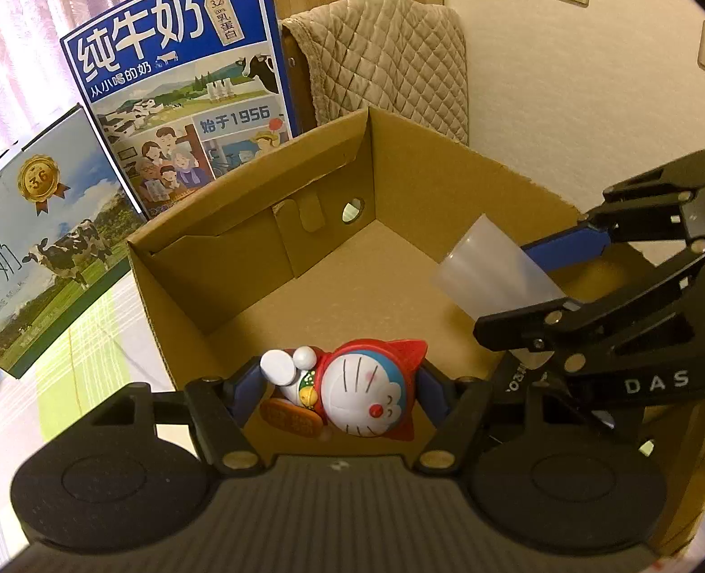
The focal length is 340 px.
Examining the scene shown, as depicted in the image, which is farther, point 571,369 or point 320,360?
point 320,360

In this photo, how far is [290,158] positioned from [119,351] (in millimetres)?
251

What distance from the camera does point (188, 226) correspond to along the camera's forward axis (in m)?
0.203

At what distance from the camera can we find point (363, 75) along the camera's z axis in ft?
1.459

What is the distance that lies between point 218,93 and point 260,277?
192 mm

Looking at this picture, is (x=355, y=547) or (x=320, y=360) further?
(x=320, y=360)

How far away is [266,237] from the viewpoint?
256mm

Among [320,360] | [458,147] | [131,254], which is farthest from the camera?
[458,147]

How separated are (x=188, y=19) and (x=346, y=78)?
0.277 m

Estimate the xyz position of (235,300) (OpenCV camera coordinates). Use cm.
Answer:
(-10.0, 1.2, 27.7)

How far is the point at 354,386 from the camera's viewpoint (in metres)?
0.125

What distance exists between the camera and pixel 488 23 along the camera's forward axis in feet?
1.553

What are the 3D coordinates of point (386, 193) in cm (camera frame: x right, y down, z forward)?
(3.2, -8.6, 30.3)

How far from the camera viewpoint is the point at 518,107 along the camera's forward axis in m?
0.564

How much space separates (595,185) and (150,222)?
0.729 m

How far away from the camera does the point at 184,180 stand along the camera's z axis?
349 millimetres

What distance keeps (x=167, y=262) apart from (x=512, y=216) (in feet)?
0.771

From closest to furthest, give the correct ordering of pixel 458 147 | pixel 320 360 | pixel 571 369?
pixel 571 369 < pixel 320 360 < pixel 458 147

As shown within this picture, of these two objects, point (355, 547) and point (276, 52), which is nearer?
point (355, 547)

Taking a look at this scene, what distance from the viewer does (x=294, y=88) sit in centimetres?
38.9

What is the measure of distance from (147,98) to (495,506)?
39.1 centimetres

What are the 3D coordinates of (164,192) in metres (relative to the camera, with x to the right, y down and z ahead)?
(-0.229, -0.115, 0.354)

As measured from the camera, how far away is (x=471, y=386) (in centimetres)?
9.8
